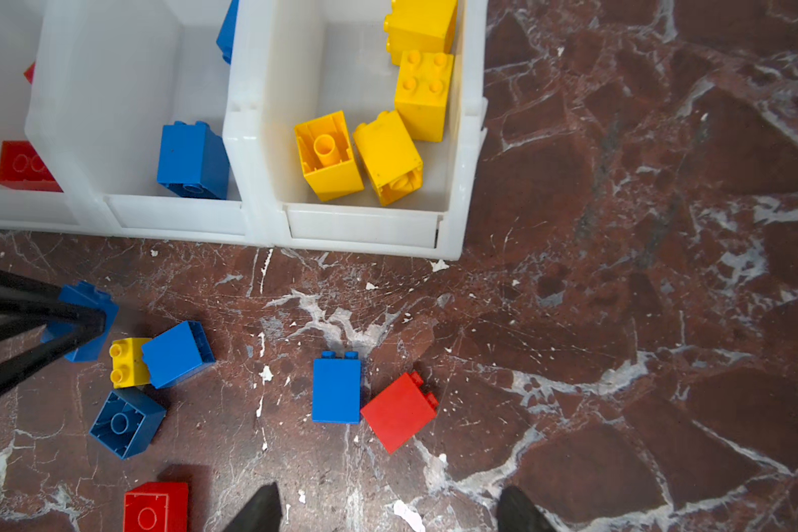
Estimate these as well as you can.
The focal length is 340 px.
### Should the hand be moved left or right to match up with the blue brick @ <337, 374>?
left

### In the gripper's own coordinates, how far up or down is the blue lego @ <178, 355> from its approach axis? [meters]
down 0.048

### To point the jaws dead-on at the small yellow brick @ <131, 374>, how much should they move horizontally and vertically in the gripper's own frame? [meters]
left 0.179; down 0.059

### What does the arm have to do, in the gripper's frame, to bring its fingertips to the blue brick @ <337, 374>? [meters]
left 0.034; down 0.050; forward 0.118

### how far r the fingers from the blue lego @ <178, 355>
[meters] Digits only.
0.205

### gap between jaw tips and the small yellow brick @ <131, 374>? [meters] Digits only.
0.227

